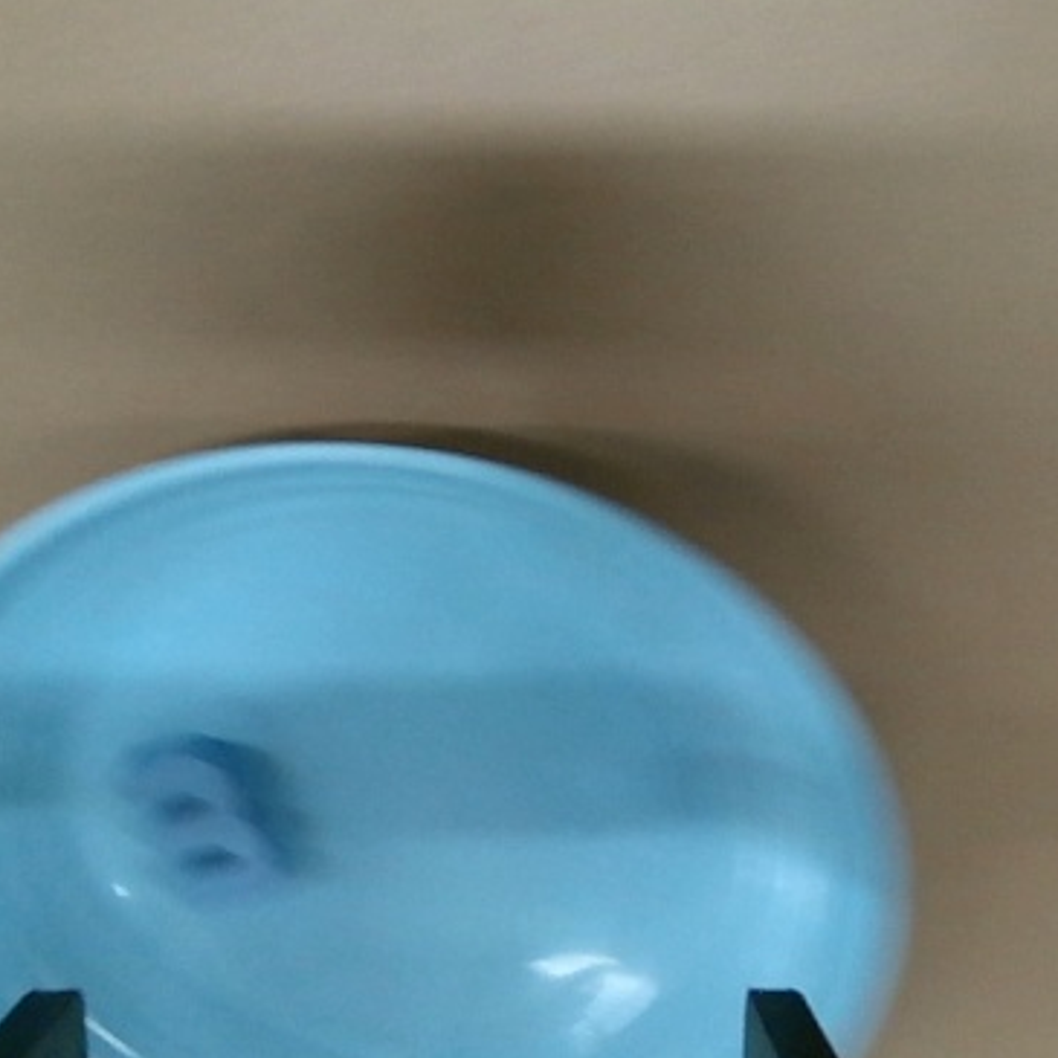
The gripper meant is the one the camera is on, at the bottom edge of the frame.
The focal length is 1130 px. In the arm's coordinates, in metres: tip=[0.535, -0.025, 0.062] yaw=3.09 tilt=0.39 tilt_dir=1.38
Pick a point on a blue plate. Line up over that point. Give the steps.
Blue plate: at (381, 842)
Where the gripper would land: (454, 753)
Offset right in the picture ≈ -0.016 m
Offset up in the picture ≈ -0.022 m
Picture right, in the arm's axes = (cos(yaw), sin(yaw)) = (cos(3.09), sin(3.09)) = (-0.999, 0.052)
Picture up, in the arm's axes = (-sin(yaw), cos(yaw)) = (-0.052, -0.999)
Move = offset right * picture right + offset up * picture up = -0.016 * (-0.999, 0.052) + (-0.022) * (-0.052, -0.999) = (0.017, 0.021) m
New position = tip + move = (0.535, -0.025) + (0.017, 0.021) = (0.552, -0.004) m
Length of the move = sqrt(0.017^2 + 0.021^2) = 0.027 m
Lined up before the move (within 0.02 m)? 0.027 >= 0.02, so no
